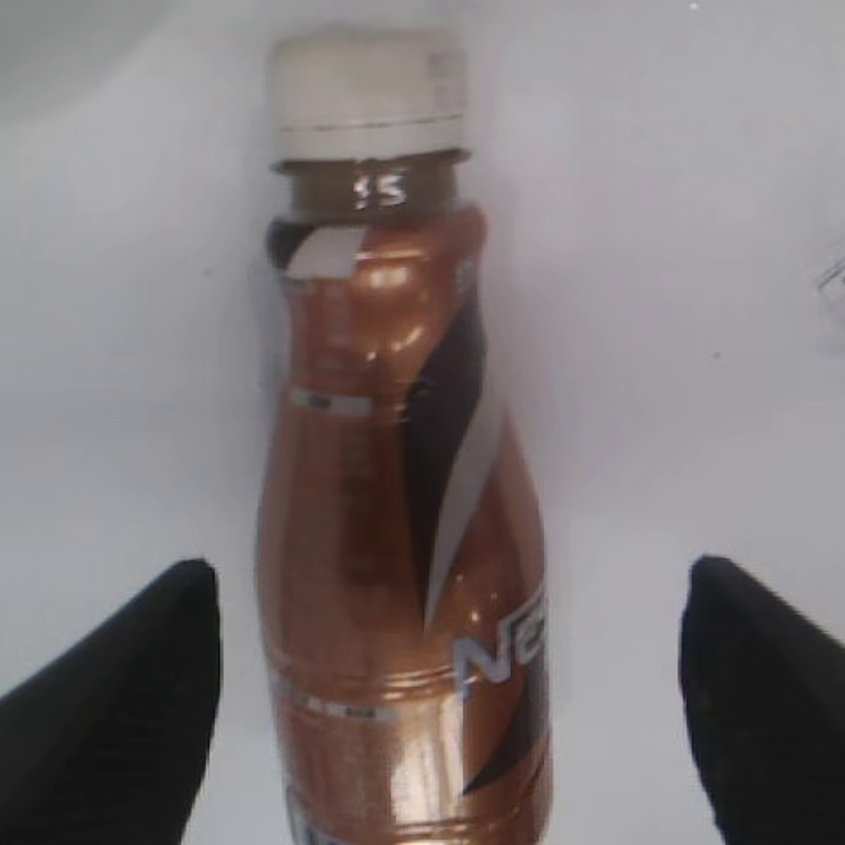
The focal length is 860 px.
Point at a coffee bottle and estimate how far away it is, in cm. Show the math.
Position in the image: (400, 580)
Edge pixels: (271, 441), (514, 433)
Size in pixels = √((514 − 271)² + (441 − 433)²) = 243 px
True size ≈ 4.4 cm
Distance from the camera = focal length × true size ÷ size in pixels = 860 × 4.4 ÷ 243 = 15.6 cm
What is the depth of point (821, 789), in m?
0.081
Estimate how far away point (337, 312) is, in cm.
13.7
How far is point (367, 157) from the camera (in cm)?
13.0
